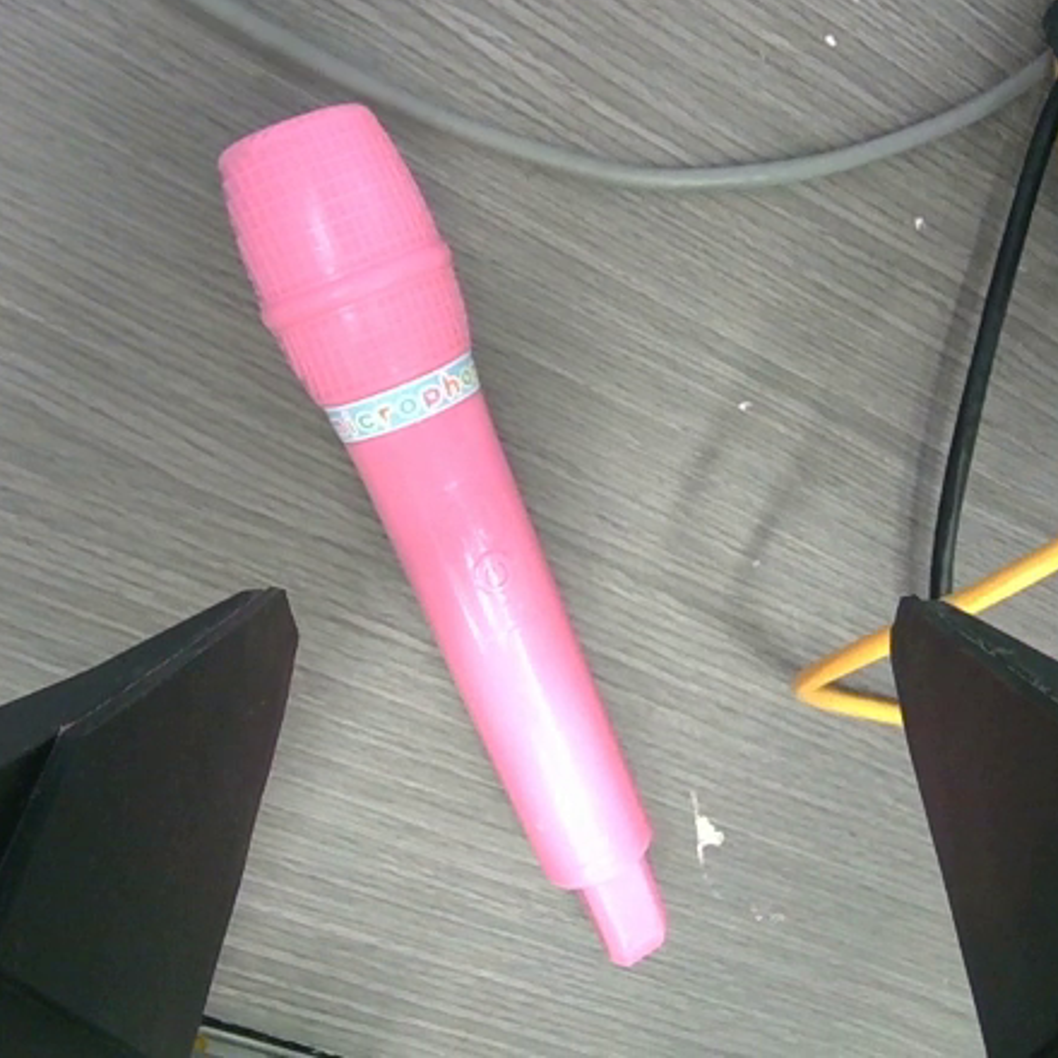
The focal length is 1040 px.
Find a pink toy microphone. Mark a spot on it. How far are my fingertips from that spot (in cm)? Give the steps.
Where the fingertips would meet: pixel (585, 611), depth ~ 14.9 cm
Pink toy microphone: pixel (342, 251), depth ~ 21.9 cm
Ahead = object depth - fingertip depth = 21.9 - 14.9 = 7.0 cm
Right of the fingertips ~ -5.3 cm
Down from the fingertips ~ -6.7 cm
Total distance = sqrt(ahead**2 + right**2 + down**2) = sqrt(7.0**2 + (-5.3)**2 + (-6.7)**2) = 11.0 cm
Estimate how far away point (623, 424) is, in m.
0.284
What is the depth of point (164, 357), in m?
0.255
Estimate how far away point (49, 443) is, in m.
0.252
